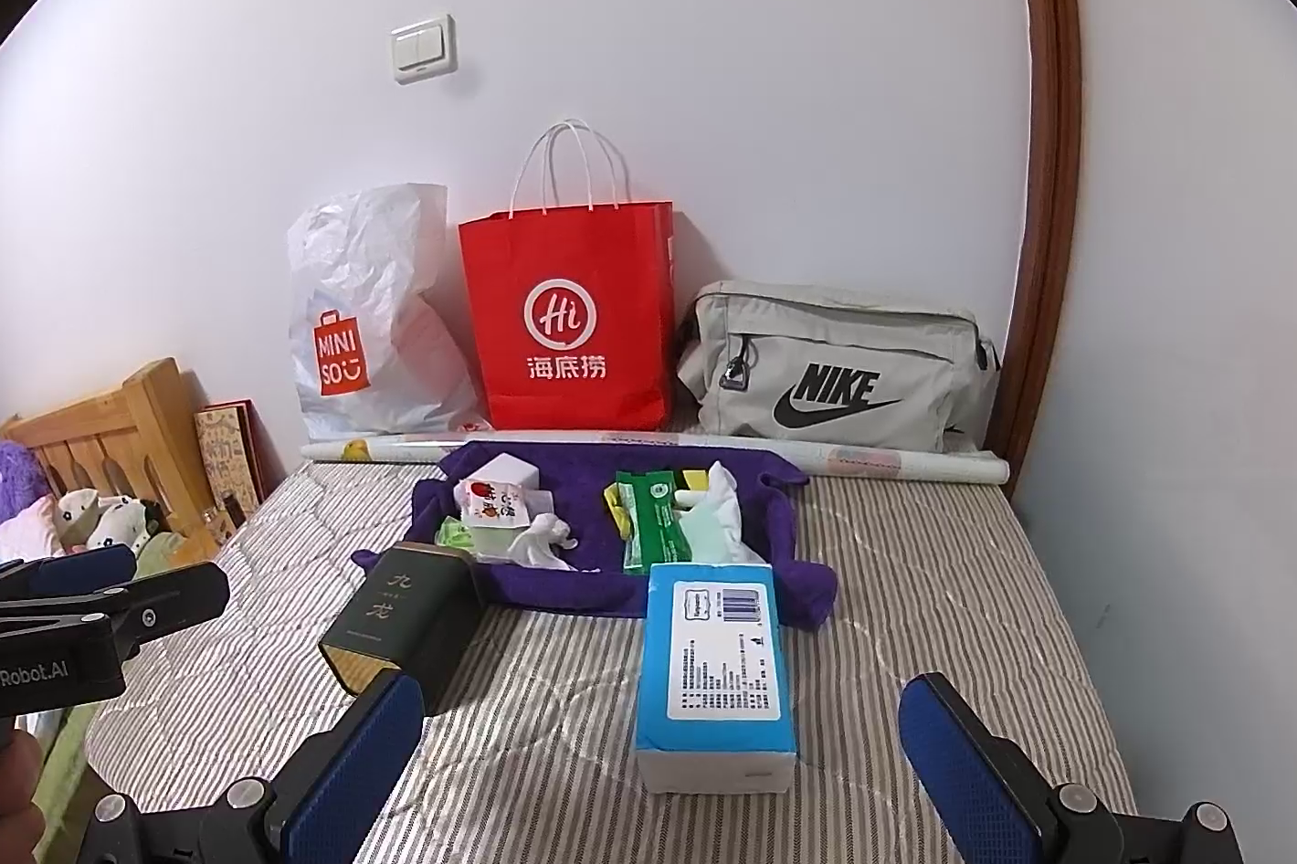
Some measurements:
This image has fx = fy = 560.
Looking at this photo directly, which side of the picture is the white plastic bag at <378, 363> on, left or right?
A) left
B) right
A
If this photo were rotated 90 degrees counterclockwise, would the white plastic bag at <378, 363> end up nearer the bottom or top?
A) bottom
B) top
A
